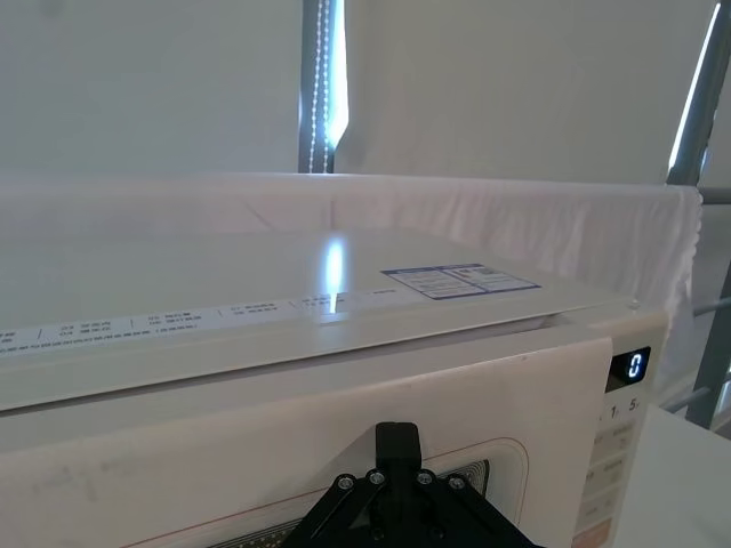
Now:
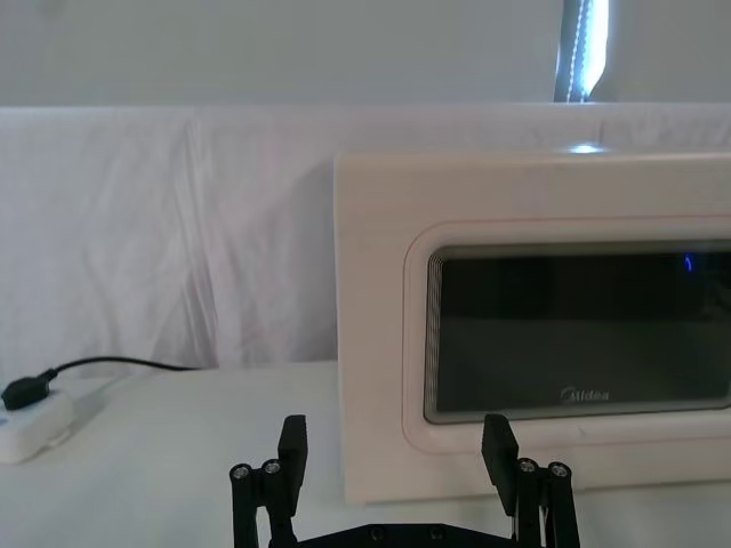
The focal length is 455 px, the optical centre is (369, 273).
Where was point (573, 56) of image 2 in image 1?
[314, 108]
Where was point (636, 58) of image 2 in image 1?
[378, 116]
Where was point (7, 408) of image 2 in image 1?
out of view
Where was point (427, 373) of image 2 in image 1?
out of view
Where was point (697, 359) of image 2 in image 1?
out of view
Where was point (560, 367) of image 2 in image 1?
out of view
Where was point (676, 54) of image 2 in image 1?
[413, 115]
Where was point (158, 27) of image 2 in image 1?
out of view
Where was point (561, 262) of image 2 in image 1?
out of view
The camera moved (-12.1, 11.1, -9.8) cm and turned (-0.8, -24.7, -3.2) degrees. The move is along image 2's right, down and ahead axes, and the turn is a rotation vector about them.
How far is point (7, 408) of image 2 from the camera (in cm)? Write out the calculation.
In image 1: out of view, so can't triangulate
Estimated depth ≈ 40.1 cm
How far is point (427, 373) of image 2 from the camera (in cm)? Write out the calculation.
In image 1: out of view, so can't triangulate
Estimated depth ≈ 29.1 cm
